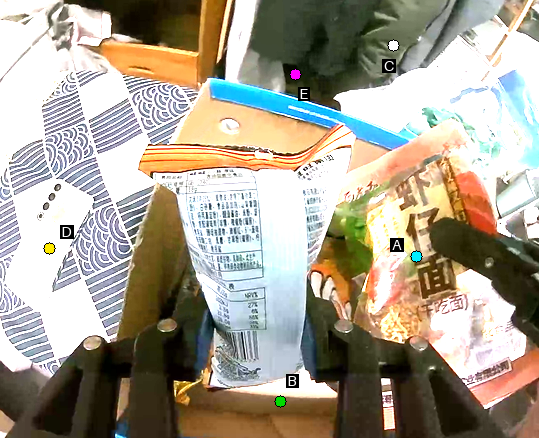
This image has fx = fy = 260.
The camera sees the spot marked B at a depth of 22 cm.
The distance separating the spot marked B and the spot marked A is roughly 21 cm.
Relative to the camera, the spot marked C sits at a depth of 34 cm.
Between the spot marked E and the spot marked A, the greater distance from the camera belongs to the spot marked E.
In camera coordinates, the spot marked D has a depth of 21 cm.
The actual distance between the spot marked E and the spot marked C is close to 36 cm.
